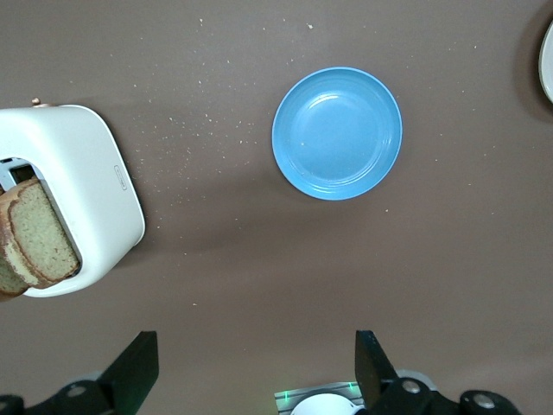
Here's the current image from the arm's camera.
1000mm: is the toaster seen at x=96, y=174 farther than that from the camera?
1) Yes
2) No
2)

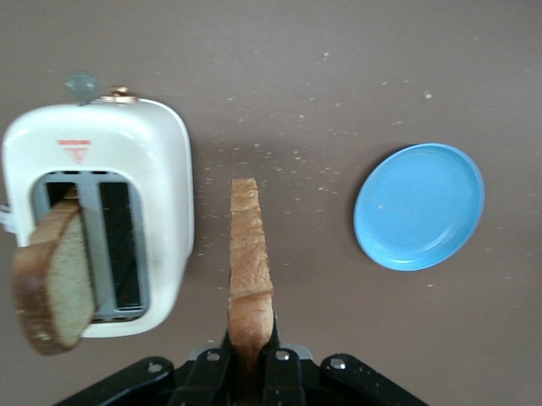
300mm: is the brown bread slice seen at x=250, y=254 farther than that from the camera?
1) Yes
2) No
2)

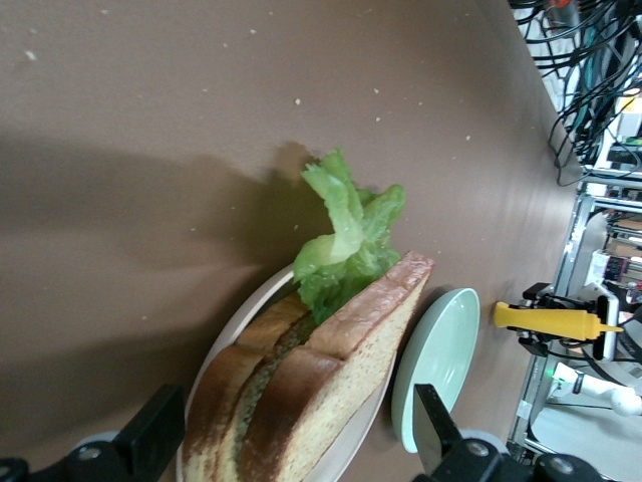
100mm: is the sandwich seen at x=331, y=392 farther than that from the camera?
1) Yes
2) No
1)

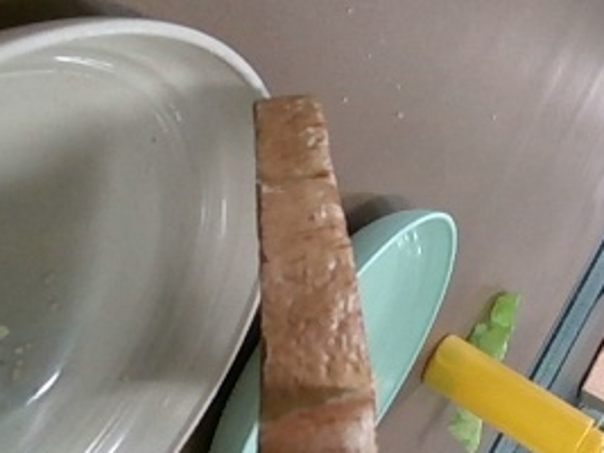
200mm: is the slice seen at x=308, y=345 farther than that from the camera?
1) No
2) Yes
1)

